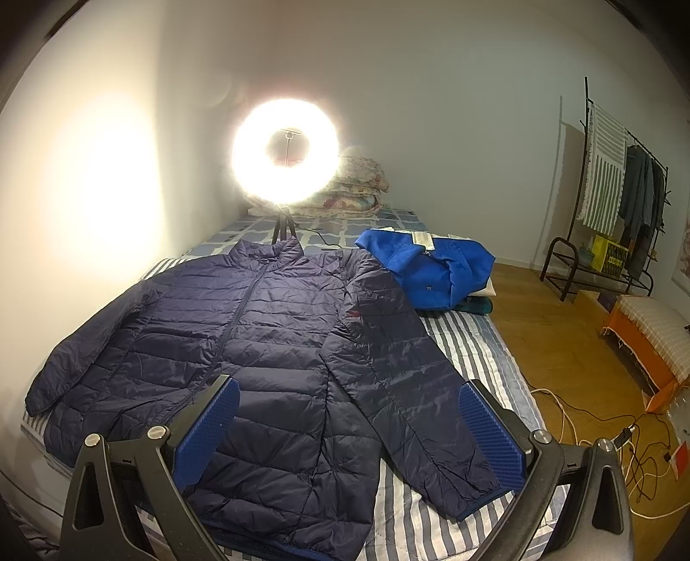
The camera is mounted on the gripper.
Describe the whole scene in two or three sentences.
A dark navy quilted jacket is spread out on a bed with striped bedding, with a bright blue folded item and a lit ring light behind it. To the right, on a wooden-looking floor, there is a black rack with clothes hanging on it, along with some tangled cables. The two jaws of a gripper with blue pads reach in from the bottom of the view.
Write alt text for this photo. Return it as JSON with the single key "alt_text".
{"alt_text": "An open gripper with blue pads over a navy quilted jacket laid on a striped bed, with a glowing ring light behind and a clothes rack to the right."}
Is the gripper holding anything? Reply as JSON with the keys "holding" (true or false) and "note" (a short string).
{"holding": false, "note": "The jaws are open with nothing gripped between them, above a dark quilted jacket."}
Please report the distance between the lens and the blue garment at (431, 267). (Unit: cm)
56.8 centimetres
depth from camera for the point at (401, 265)
(Unit: cm)
56.4 centimetres
Measure the straight-line distance from the blue garment at (431, 267) to the point at (401, 265). (Unit: cm)
6.9 centimetres
